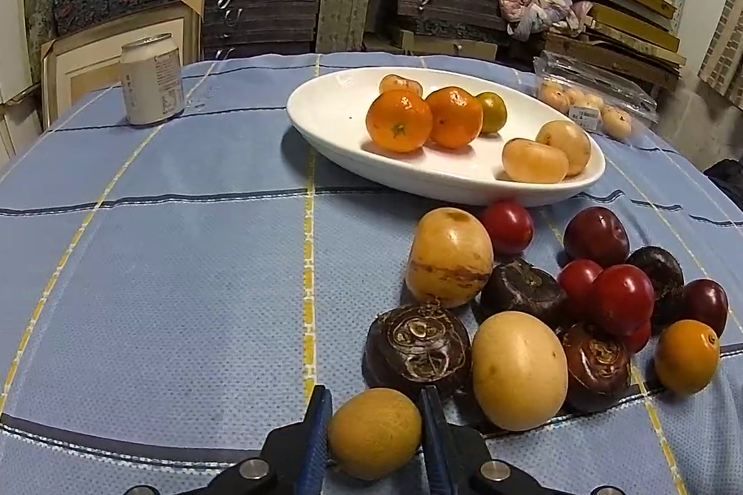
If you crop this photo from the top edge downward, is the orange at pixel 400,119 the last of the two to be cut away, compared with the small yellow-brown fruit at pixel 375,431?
No

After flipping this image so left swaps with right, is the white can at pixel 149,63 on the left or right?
Right

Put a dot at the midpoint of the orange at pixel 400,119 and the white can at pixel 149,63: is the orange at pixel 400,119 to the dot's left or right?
Right

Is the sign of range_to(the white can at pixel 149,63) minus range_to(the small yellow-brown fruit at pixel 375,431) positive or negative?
Positive

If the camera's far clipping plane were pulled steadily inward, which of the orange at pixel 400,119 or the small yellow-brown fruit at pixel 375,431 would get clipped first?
The orange

